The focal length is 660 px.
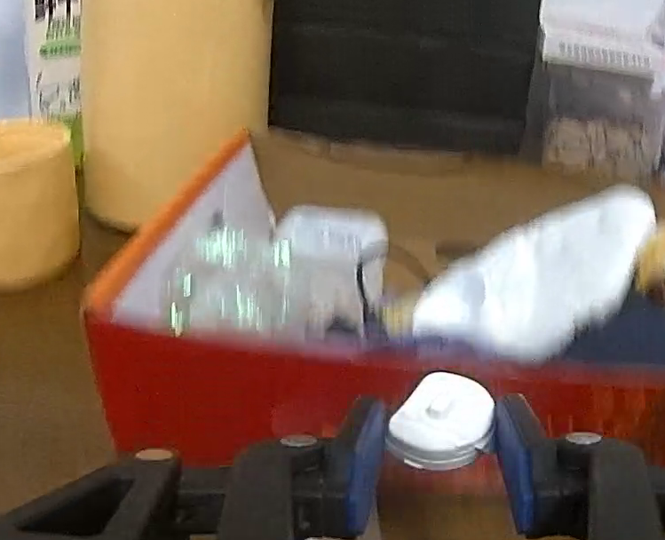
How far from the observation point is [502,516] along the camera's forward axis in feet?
0.774

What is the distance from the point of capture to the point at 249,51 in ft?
1.383

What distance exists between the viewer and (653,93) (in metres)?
0.467

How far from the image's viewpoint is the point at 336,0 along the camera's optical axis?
1.688ft

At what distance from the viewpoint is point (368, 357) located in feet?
0.699

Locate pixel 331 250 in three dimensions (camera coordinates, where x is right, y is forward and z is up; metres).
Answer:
(-0.001, 0.329, 0.010)

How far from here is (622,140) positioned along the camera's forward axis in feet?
1.652

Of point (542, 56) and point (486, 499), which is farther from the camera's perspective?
point (542, 56)

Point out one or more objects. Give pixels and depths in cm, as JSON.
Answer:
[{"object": "small white round cap", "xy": [439, 431], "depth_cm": 13.9}, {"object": "red cardboard box", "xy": [234, 383], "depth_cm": 22.4}]

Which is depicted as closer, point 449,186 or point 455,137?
point 449,186

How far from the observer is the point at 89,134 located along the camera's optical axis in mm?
431

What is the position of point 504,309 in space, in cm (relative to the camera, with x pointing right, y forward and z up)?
(7.5, 28.2, -1.7)

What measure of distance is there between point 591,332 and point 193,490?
20.7 cm

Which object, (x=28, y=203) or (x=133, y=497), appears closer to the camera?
(x=133, y=497)

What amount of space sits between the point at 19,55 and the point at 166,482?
727mm

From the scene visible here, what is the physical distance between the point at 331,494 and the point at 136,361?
0.474ft

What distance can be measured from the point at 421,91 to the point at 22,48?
466 mm

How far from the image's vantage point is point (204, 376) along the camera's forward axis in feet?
0.738
